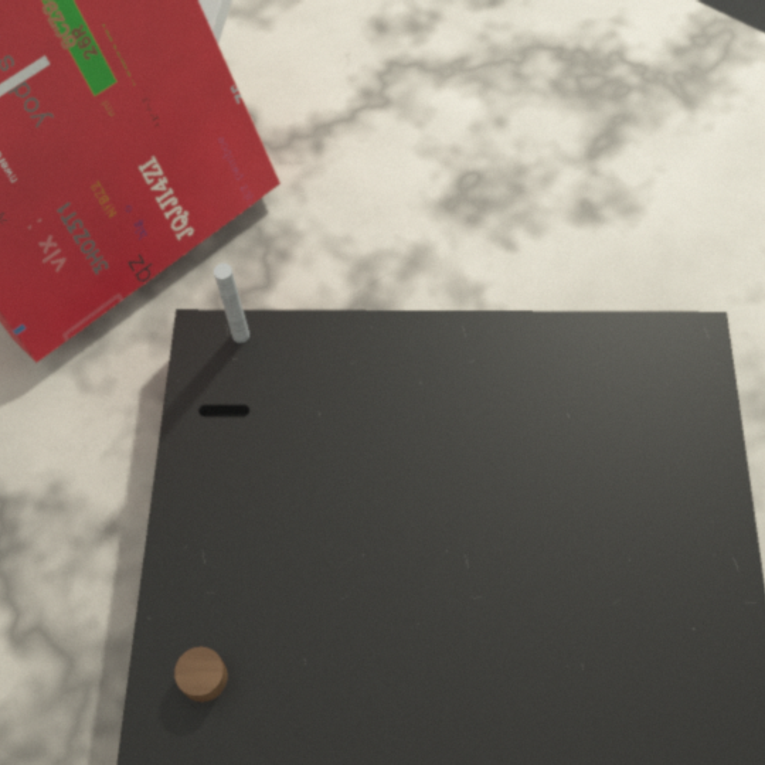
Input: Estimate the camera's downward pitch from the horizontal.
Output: 62 deg.
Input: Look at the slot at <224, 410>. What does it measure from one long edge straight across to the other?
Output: 4 mm.
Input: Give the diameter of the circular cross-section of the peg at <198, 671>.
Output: 13 mm.
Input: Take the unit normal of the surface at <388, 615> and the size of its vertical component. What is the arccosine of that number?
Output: 0 deg.
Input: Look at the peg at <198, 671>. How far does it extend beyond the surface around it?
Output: 7 mm.
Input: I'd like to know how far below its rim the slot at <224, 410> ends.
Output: 6 mm.
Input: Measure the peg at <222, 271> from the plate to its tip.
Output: 36 mm.
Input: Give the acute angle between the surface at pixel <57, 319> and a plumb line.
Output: 24 deg.
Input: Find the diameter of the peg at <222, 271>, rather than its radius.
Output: 5 mm.
